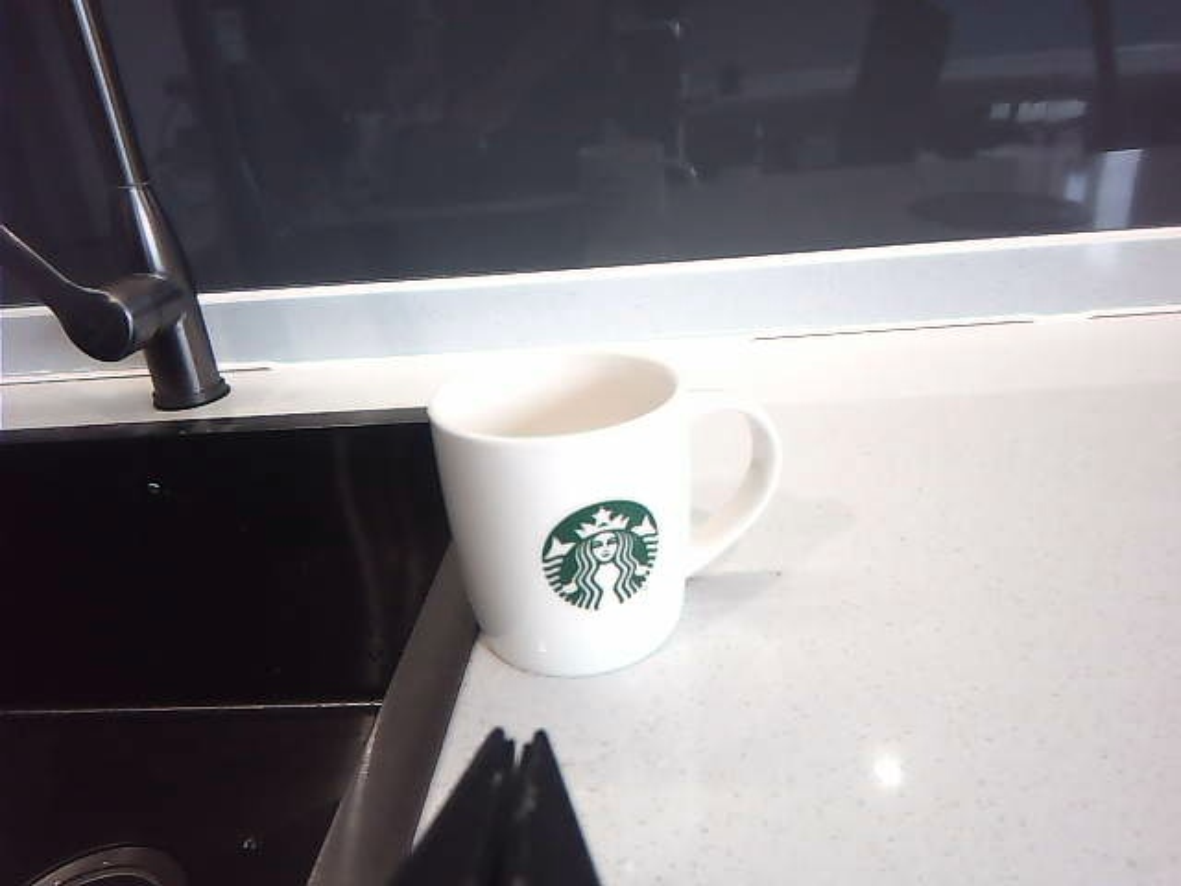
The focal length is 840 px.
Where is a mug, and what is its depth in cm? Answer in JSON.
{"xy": [560, 451], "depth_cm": 24.2}
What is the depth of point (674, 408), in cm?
25.8
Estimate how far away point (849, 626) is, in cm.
29.4
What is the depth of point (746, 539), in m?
0.351
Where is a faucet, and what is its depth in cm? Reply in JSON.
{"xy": [144, 312], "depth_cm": 50.0}
